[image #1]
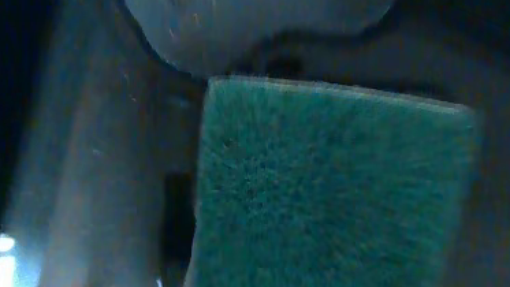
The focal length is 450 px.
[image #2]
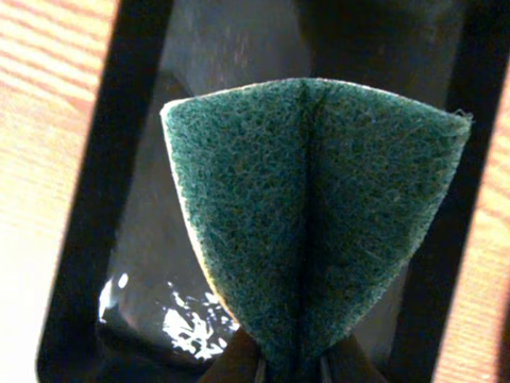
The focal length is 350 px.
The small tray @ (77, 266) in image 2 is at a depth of 17.8cm.
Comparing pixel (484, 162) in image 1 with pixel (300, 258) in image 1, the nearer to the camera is pixel (300, 258) in image 1.
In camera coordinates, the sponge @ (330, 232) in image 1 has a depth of 9.3cm.
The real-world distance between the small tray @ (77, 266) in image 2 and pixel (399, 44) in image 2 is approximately 21.4cm.
